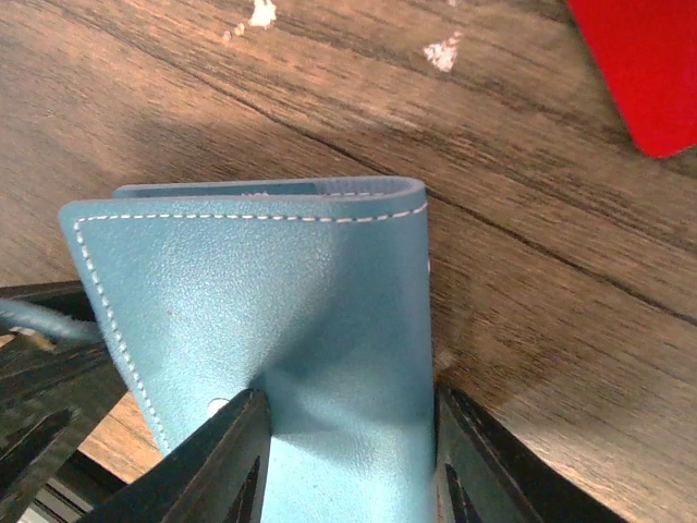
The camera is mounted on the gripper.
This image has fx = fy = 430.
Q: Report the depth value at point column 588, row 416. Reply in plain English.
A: Along the camera's viewing axis, point column 588, row 416 is 8.3 cm out.
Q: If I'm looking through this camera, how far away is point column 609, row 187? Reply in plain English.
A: The camera sees point column 609, row 187 at a depth of 6.5 cm.
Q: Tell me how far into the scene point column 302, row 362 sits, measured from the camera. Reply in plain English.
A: Measured from the camera, point column 302, row 362 is 8.4 cm away.
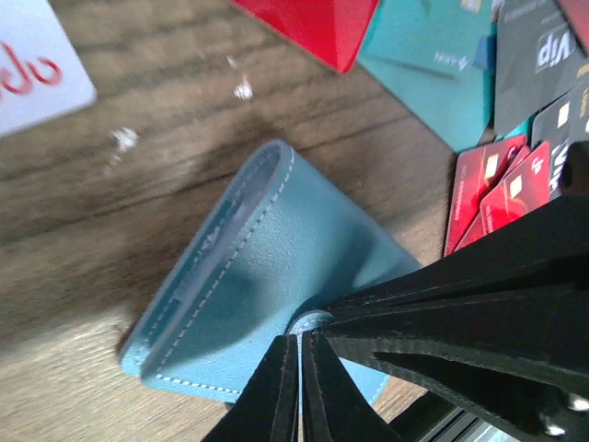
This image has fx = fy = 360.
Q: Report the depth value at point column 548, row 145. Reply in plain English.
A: Along the camera's viewing axis, point column 548, row 145 is 18.9 cm out.
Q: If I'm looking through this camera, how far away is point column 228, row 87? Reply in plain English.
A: The camera sees point column 228, row 87 at a depth of 9.5 cm.
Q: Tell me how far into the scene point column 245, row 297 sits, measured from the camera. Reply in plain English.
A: Measured from the camera, point column 245, row 297 is 9.8 cm away.
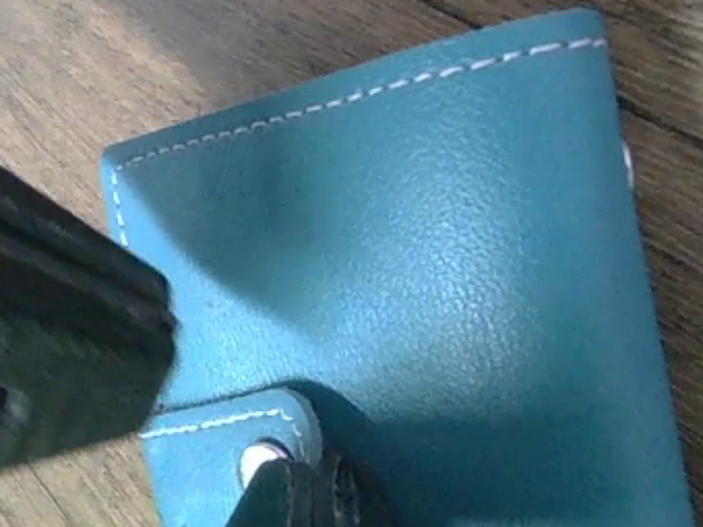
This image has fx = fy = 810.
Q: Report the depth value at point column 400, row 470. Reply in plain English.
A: Along the camera's viewing axis, point column 400, row 470 is 9.1 cm out.
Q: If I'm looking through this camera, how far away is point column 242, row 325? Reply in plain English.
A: The camera sees point column 242, row 325 at a depth of 10.0 cm.
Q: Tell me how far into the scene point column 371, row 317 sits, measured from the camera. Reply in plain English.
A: Measured from the camera, point column 371, row 317 is 8.9 cm away.
